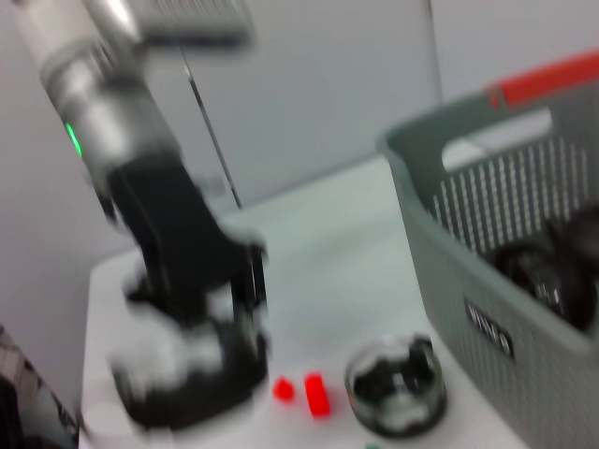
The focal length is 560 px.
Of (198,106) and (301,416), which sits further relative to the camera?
(198,106)

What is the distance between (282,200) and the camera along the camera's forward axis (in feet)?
2.716

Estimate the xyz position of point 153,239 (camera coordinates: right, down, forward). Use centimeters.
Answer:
(-9.4, 0.7, 35.0)

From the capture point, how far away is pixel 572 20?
22.84 inches

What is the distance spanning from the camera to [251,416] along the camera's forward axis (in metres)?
0.491

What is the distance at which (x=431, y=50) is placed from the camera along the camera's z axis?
847 mm

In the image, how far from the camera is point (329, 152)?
0.872 meters

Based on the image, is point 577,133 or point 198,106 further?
point 198,106

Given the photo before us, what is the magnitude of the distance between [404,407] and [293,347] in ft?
0.501

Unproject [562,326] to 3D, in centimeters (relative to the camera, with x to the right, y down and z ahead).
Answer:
(13.1, 5.0, 29.1)

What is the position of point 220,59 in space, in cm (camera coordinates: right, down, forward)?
(-11.3, -22.5, 75.9)

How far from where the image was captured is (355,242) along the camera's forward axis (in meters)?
0.676

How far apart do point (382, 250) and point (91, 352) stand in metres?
0.349

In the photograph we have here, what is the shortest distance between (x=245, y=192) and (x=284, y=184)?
62 millimetres

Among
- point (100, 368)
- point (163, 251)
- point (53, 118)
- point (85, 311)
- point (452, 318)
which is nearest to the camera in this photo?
point (163, 251)

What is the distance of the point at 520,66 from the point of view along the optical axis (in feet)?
2.255

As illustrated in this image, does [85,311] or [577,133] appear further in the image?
[85,311]

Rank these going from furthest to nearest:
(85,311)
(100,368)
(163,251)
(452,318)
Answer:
1. (85,311)
2. (100,368)
3. (452,318)
4. (163,251)

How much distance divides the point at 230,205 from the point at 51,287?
285 mm

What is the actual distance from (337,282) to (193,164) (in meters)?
0.317

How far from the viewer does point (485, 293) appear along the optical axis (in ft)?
1.193

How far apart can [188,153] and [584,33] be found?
510 millimetres

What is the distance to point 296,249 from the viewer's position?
70.3 centimetres
